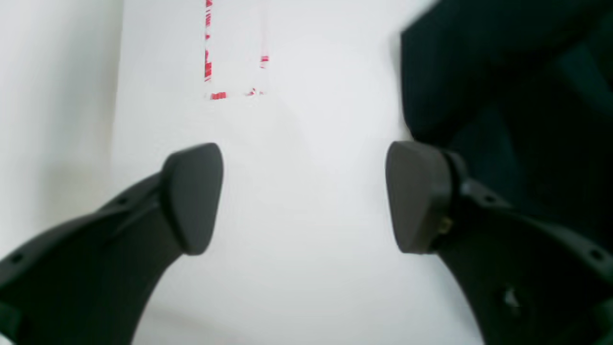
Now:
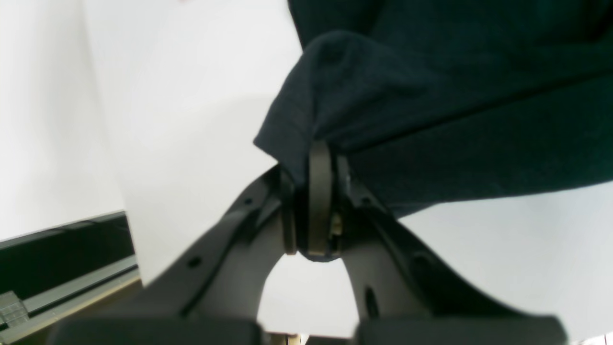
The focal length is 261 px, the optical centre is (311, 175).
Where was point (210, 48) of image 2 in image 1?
[234, 163]
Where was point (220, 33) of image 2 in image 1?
[245, 154]
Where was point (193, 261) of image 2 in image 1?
on the gripper
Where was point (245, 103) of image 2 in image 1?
[255, 218]
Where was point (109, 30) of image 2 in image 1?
[144, 122]
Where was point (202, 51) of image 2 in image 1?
[226, 164]
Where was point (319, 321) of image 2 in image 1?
out of view
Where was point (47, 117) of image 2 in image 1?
[57, 178]
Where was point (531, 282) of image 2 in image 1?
out of view
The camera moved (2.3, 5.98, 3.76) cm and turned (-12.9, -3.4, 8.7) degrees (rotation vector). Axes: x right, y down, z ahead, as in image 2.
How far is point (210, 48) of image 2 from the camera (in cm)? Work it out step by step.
Match in image 1: (234, 163)
Lens distortion: small
With the camera's turn undone = (234, 163) rotated by (12.9, 3.4, -8.7) degrees = (243, 114)
Disparity in y = 114 - 48 = 66 px
Pixels from centre = 114 - 175 = -61 px
Depth = (focal length * move down - pixels from centre * move ahead) / disparity = (261 * 5.98 - (-61) * 3.76) / 66 = (1560.78 - (-229.36)) / 66 = 1790.14 / 66 = 27.1 cm
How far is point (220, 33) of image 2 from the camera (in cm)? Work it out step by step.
Match in image 1: (245, 154)
Lens distortion: small
With the camera's turn undone = (245, 154) rotated by (12.9, 3.4, -8.7) degrees = (252, 103)
Disparity in y = 103 - 33 = 70 px
Pixels from centre = 103 - 175 = -72 px
Depth = (focal length * move down - pixels from centre * move ahead) / disparity = (261 * 5.98 - (-72) * 3.76) / 70 = (1560.78 - (-270.72)) / 70 = 1831.5 / 70 = 26.2 cm
